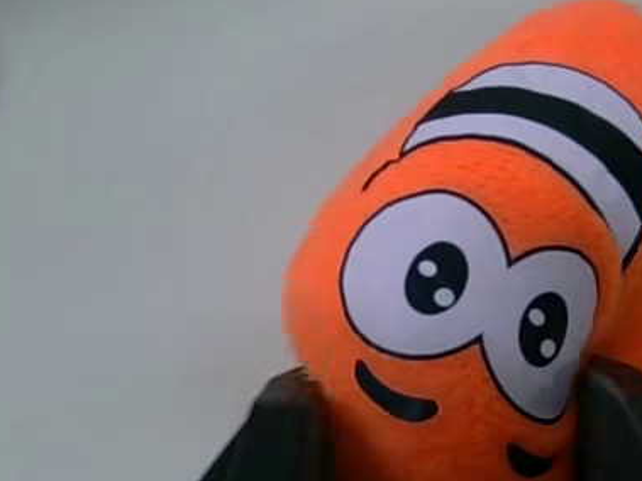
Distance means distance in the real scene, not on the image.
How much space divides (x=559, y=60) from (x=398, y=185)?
0.034m

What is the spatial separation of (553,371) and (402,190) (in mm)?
30

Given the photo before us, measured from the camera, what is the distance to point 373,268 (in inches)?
3.31

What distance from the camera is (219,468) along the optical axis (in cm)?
7.0

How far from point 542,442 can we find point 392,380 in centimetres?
2.1

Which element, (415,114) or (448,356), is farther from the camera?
(415,114)

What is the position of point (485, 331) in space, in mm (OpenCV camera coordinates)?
(20, 11, 79)

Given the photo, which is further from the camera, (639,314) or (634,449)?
(639,314)

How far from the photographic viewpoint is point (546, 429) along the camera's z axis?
8.0cm

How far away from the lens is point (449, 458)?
7.9cm

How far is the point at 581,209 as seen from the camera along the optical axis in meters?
0.084

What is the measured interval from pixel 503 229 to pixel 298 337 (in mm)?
31

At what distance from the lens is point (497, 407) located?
0.256 ft

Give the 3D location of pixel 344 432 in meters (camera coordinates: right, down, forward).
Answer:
(0.003, 0.025, 0.084)

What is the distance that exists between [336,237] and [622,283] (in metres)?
0.041

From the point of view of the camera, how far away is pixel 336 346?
0.279 feet

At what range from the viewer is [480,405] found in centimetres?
7.8

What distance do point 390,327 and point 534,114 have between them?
37 mm

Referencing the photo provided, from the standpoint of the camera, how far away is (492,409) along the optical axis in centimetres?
7.8

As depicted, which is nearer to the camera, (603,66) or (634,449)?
(634,449)

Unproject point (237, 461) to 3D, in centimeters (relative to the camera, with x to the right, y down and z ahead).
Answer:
(-0.9, 2.4, 7.0)
